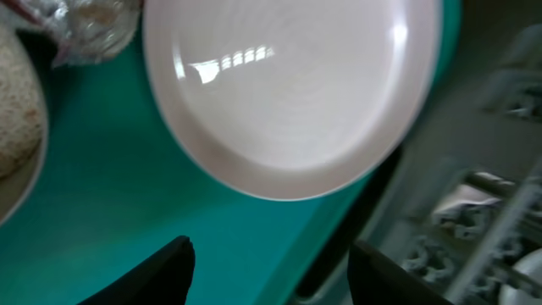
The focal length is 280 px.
Is the arm lined up on the pale plate near (290, 80), give or take 0.02 meters?
(A) Yes (B) No
=> (B)
Gripper-to-silver foil wrapper alignment offset, please.
(A) right by 0.070 meters / down by 0.070 meters (B) left by 0.070 meters / up by 0.070 meters (C) left by 0.070 meters / down by 0.070 meters (D) right by 0.070 meters / up by 0.070 meters
=> (B)
How deep is the pale plate near (290, 80) relative to the fingertips, in the gripper's pointing direction?
(A) 0.180 meters (B) 0.104 meters
=> (B)
